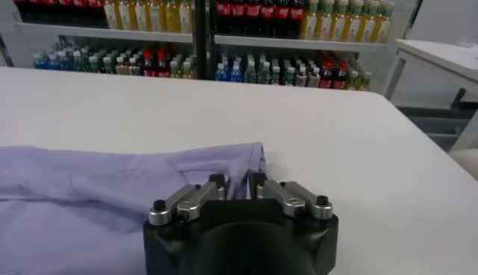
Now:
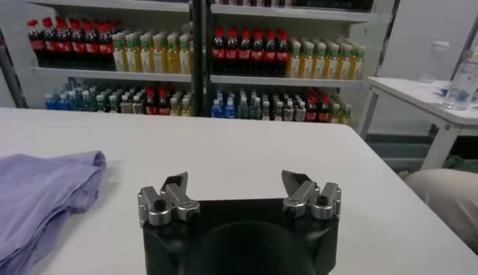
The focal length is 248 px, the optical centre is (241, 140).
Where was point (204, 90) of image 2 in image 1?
[207, 53]
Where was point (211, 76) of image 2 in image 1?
[215, 36]
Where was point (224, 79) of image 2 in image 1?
[230, 40]
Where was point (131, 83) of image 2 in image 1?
[126, 43]
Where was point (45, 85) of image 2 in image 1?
[32, 44]
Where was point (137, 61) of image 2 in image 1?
[131, 17]
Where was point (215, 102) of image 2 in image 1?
[220, 66]
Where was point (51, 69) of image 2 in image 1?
[35, 24]
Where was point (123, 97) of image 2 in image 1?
[118, 59]
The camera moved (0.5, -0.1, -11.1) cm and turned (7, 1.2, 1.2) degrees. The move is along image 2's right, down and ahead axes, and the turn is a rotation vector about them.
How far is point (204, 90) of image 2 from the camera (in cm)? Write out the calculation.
Same point in image 1: (207, 53)
Lens distortion: small
With the camera's turn undone = (207, 53) rotated by (-7, -1.2, -1.2) degrees = (201, 86)
Parallax in y = 86 - 90 = -4 px, too small to triangulate
Depth: about 136.3 cm
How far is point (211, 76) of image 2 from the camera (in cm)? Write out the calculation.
Same point in image 1: (215, 36)
Lens distortion: small
With the camera's turn undone = (215, 36) rotated by (-7, -1.2, -1.2) degrees = (209, 70)
Parallax in y = 70 - 76 = -6 px, too small to triangulate
Depth: about 137.4 cm
